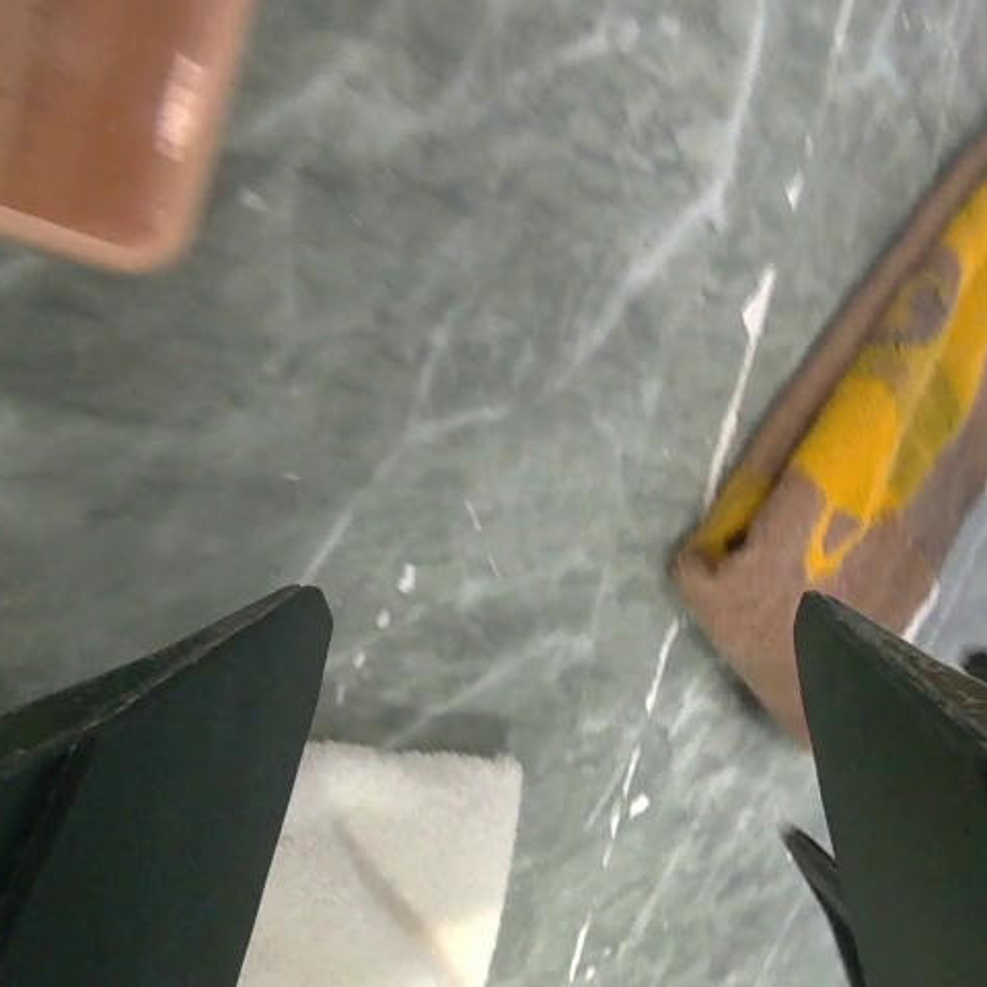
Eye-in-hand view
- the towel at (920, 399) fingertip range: 20.2 cm
